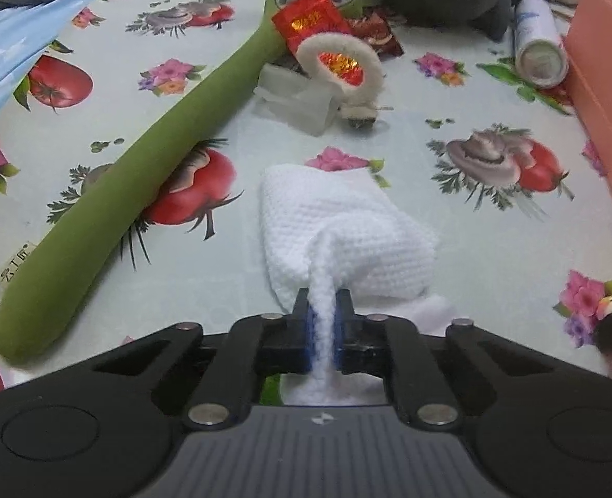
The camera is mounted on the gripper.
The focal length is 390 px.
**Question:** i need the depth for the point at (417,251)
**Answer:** 18.0 centimetres

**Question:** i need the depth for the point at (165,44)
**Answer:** 32.7 centimetres

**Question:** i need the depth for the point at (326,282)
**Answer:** 14.1 centimetres

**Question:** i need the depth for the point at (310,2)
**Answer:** 28.3 centimetres

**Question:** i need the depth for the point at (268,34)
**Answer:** 29.4 centimetres

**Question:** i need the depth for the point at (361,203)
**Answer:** 18.7 centimetres

